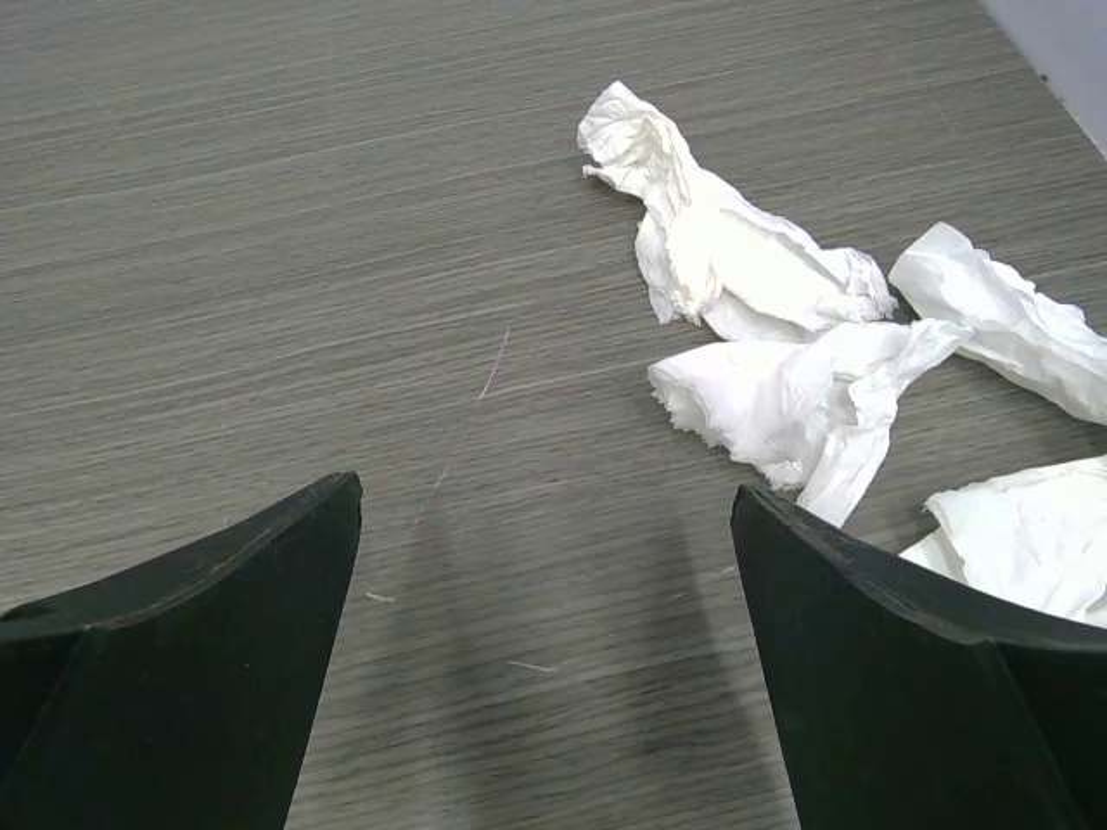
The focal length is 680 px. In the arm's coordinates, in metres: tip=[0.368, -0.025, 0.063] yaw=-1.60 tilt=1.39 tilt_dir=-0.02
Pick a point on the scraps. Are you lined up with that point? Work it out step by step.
Scraps: at (779, 331)
Spot straight below the gripper: (557, 561)
Error right in the image ≈ 0.072 m
Error up in the image ≈ 0.072 m
Image right, in the arm's axes = (cos(yaw), sin(yaw)) = (cos(-1.60), sin(-1.60)) = (-0.029, -1.000)
Image up, in the arm's axes = (-sin(yaw), cos(yaw)) = (1.000, -0.029)
Move = error right × image right + error up × image up = 0.072 × (-0.029, -1.000) + 0.072 × (1.000, -0.029) = (0.070, -0.074) m
Target = tip + move = (0.368, -0.025) + (0.070, -0.074) = (0.438, -0.099) m
Distance to move = √(0.070² + (-0.074)²) = 0.102 m
Lined up (within 0.02 m)? 0.102 ≥ 0.02, so no
